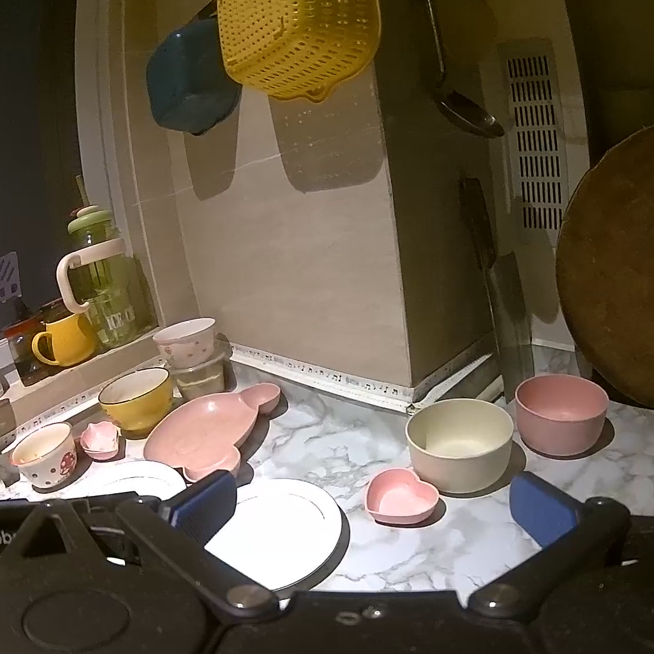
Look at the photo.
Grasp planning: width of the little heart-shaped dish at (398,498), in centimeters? I'd say 7.5 centimeters.
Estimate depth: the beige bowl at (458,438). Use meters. 0.492 meters, roughly.
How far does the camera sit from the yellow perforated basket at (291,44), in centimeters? Roughly 29.6 centimeters.
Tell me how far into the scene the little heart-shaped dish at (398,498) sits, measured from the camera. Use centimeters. 42.8 centimeters.
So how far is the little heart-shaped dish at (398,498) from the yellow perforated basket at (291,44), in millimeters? roughly 462 millimeters
